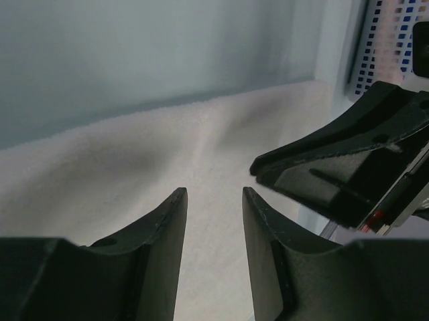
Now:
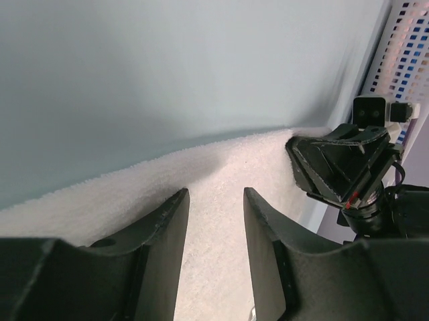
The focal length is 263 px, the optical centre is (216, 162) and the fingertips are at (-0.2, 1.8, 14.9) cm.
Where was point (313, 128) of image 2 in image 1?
[294, 84]
